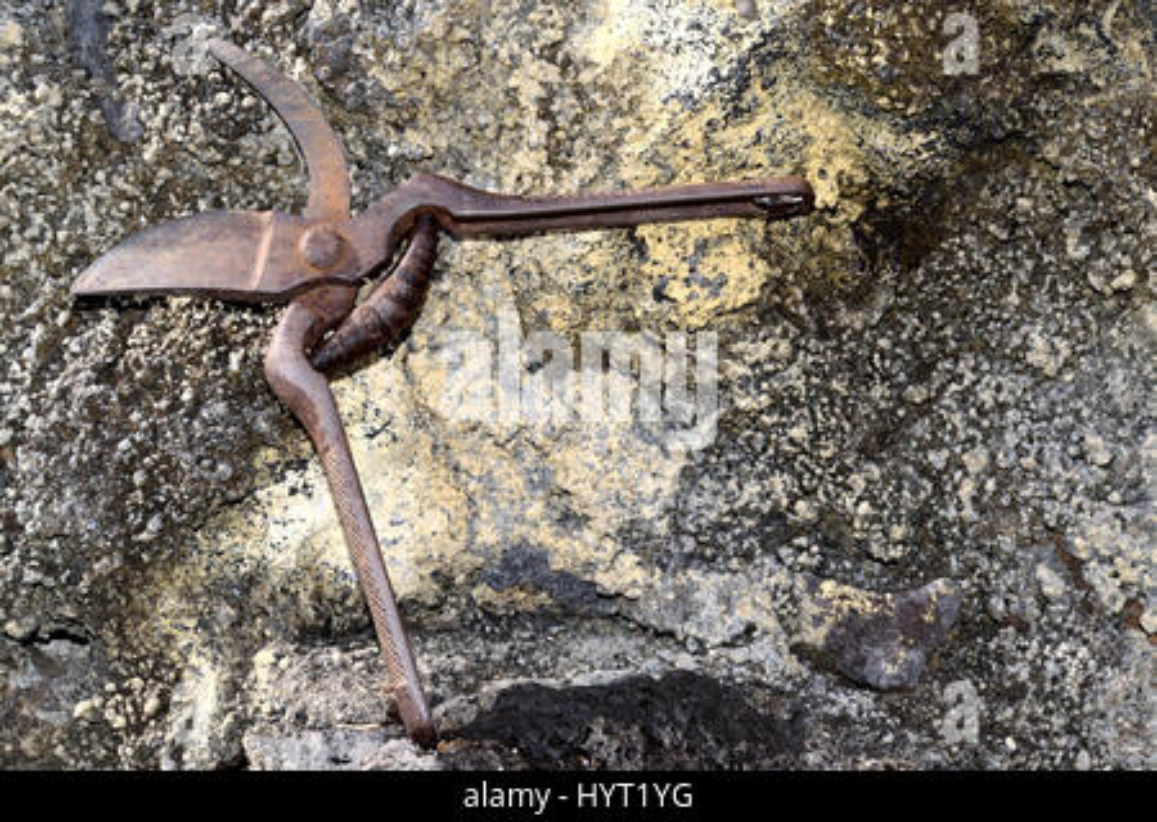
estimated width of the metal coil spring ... 1.4 cm
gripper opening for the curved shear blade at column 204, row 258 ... 2.4 cm
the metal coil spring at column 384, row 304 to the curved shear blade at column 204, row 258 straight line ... 5.3 cm
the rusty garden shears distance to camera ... 63.3 cm
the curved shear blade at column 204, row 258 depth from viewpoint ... 62.8 cm
